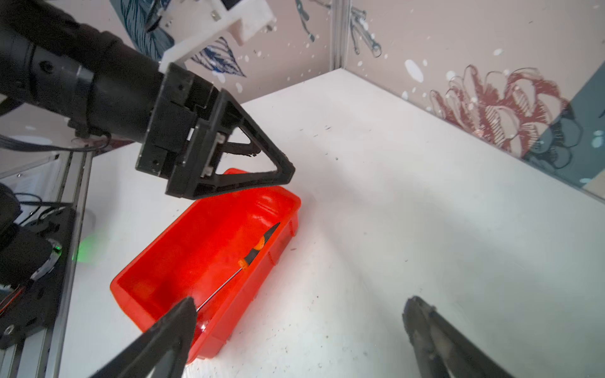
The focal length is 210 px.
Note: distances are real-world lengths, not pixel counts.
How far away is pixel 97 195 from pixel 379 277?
0.510 meters

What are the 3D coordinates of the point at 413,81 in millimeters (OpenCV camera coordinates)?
(285, -247, 537)

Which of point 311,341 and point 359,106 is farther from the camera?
point 359,106

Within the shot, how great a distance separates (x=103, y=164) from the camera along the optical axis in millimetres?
457

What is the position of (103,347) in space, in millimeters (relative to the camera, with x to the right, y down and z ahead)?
(-228, 175, 244)

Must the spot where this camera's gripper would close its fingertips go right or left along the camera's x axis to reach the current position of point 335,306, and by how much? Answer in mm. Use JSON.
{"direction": "right", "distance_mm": 41}

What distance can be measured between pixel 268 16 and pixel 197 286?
0.956 ft

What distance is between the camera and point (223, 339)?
0.754 ft

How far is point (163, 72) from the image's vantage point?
13.8 centimetres

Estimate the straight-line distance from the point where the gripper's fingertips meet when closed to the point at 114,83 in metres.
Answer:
0.159

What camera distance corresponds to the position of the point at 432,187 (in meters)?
0.352

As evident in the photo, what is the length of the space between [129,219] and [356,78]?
63.3 cm

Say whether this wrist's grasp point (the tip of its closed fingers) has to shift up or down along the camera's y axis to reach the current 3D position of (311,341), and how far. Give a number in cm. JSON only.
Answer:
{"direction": "down", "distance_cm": 11.0}

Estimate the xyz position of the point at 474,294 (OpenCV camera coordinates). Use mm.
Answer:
(204, 120, 249)

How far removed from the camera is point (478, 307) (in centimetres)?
24.0

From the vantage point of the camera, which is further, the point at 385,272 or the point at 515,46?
the point at 515,46

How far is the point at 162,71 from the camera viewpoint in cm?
13.9

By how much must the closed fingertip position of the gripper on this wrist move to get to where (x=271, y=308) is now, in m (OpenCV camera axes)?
(-0.035, 0.089, 0.161)

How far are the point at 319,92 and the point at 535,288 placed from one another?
0.543 meters

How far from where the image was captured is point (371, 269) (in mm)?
275

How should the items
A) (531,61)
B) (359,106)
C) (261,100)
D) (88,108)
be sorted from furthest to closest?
(261,100)
(359,106)
(531,61)
(88,108)

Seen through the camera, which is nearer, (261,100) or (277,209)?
(277,209)

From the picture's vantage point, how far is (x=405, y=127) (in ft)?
1.508

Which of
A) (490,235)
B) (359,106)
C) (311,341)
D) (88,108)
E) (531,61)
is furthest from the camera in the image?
(359,106)

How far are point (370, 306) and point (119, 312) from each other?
12.28 inches

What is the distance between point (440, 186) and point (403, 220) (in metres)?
0.099

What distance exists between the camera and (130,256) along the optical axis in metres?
0.315
